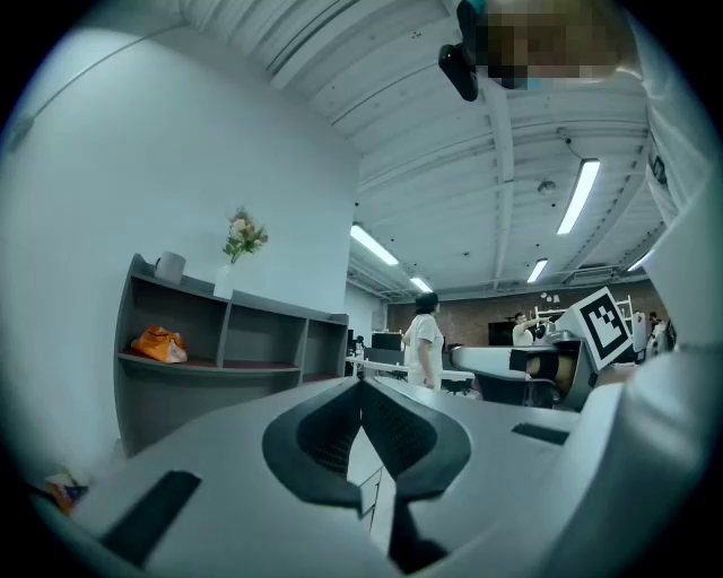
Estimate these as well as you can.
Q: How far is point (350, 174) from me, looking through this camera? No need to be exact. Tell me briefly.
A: Point (350, 174) is at a depth of 132 centimeters.
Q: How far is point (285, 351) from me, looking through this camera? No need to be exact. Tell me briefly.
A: Point (285, 351) is at a depth of 72 centimeters.
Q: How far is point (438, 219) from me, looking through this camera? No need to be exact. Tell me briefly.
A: Point (438, 219) is at a depth of 238 centimeters.
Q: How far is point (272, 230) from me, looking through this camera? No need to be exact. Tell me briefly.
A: Point (272, 230) is at a depth of 74 centimeters.
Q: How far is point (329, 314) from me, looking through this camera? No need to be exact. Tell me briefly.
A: Point (329, 314) is at a depth of 96 centimeters.
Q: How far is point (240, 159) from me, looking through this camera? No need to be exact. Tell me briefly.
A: Point (240, 159) is at a depth of 59 centimeters.
